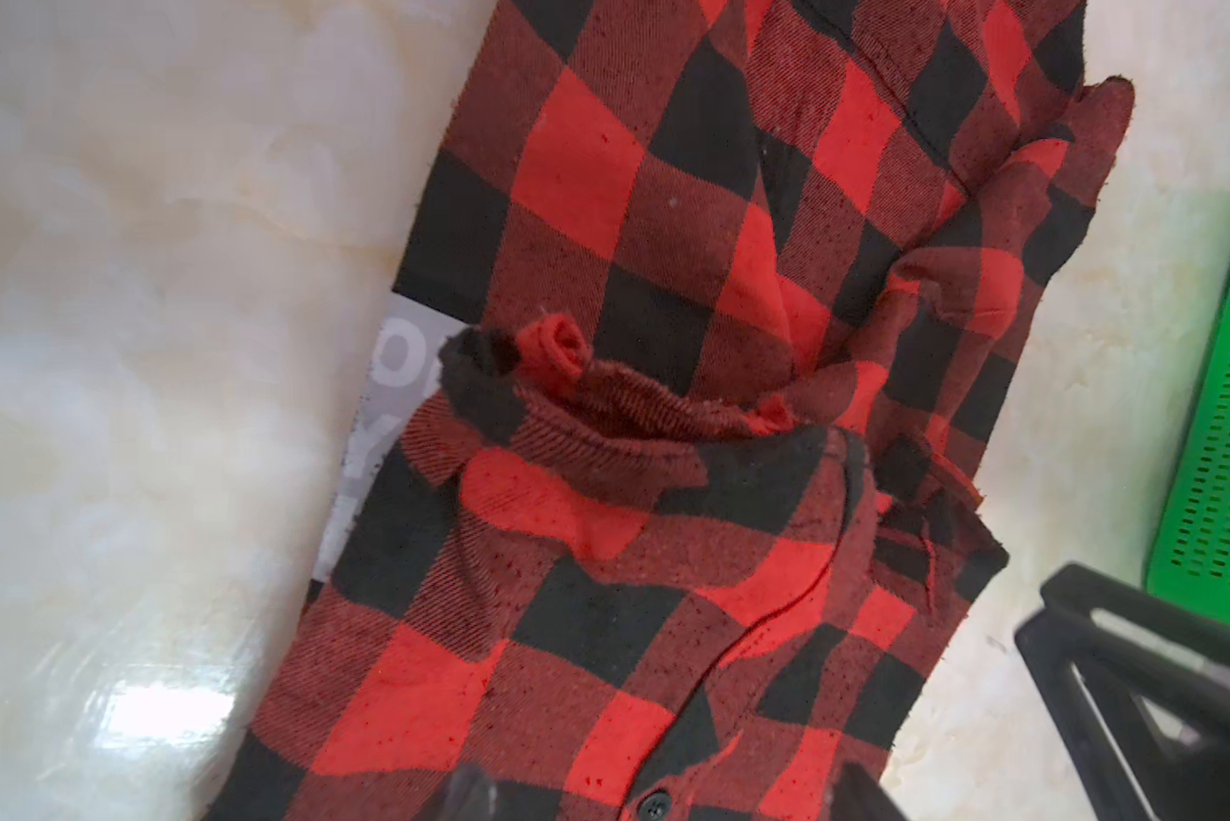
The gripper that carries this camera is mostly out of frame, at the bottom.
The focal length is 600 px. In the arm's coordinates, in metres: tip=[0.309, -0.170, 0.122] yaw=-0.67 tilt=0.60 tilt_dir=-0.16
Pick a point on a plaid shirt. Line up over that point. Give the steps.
Plaid shirt: at (775, 159)
Spot straight below the gripper: (497, 608)
Error right in the picture: about 0.115 m
Error up in the picture: about 0.128 m
Picture right, in the arm's axes = (cos(yaw), sin(yaw)) = (cos(-0.67), sin(-0.67)) = (0.784, -0.621)
Picture up, in the arm's axes = (-sin(yaw), cos(yaw)) = (0.621, 0.784)
Move = error right * picture right + error up * picture up = 0.115 * (0.784, -0.621) + 0.128 * (0.621, 0.784) = (0.170, 0.029) m
Goal = tip + move = (0.309, -0.170) + (0.170, 0.029) = (0.479, -0.141) m
Distance to move = sqrt(0.170^2 + 0.029^2) = 0.172 m
Already lined up (within 0.02 m)? 0.172 >= 0.02, so no
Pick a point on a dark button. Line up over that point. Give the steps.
Dark button: at (650, 811)
Spot straight below the gripper: (497, 608)
Error right in the picture: about 0.051 m
Error up in the picture: about -0.083 m
Picture right, in the arm's axes = (cos(yaw), sin(yaw)) = (cos(-0.67), sin(-0.67)) = (0.784, -0.621)
Picture up, in the arm's axes = (-sin(yaw), cos(yaw)) = (0.621, 0.784)
Move = error right * picture right + error up * picture up = 0.051 * (0.784, -0.621) + (-0.083) * (0.621, 0.784) = (-0.012, -0.097) m
Goal = tip + move = (0.309, -0.170) + (-0.012, -0.097) = (0.297, -0.267) m
Distance to move = sqrt((-0.012)^2 + (-0.097)^2) = 0.098 m
Already lined up (within 0.02 m)? 0.098 >= 0.02, so no
